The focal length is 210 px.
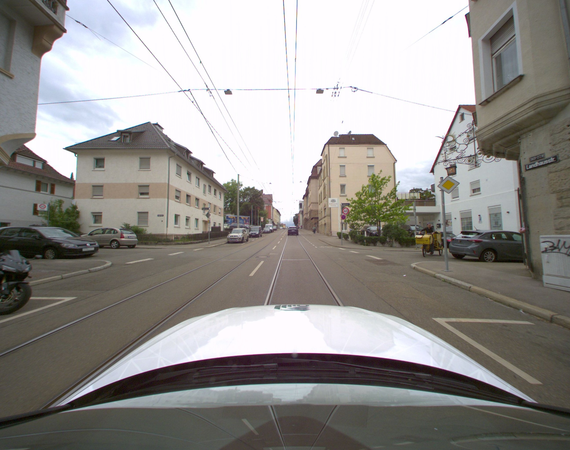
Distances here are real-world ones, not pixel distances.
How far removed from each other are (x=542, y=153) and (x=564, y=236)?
2063 mm

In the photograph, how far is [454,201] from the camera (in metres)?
24.8

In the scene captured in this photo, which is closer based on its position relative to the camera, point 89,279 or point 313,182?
point 89,279

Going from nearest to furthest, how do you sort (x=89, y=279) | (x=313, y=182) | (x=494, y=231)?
(x=89, y=279)
(x=494, y=231)
(x=313, y=182)

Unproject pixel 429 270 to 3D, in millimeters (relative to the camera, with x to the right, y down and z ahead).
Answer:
(4488, 1472, 6812)

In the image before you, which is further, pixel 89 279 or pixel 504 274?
pixel 89 279

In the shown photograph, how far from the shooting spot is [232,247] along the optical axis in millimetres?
16998

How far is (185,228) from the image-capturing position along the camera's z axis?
26187 mm

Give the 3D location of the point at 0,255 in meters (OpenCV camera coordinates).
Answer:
(-5.13, 0.55, 3.79)

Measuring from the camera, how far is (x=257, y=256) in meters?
11.1

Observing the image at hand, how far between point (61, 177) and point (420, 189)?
6898cm

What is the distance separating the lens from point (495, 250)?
9.10 metres

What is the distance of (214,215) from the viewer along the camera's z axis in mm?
36047

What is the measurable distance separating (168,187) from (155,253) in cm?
1280

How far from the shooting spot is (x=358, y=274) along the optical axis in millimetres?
6645

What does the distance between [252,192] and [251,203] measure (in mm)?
4529

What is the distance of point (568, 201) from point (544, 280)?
1776mm

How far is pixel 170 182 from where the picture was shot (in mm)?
22947

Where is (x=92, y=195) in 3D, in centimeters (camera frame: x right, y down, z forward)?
(-2043, -295, 2218)

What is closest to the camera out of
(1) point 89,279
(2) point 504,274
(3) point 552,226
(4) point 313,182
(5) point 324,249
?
(3) point 552,226

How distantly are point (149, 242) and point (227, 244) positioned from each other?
6720mm

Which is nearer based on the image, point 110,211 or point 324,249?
point 324,249

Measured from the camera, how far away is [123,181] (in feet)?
72.6
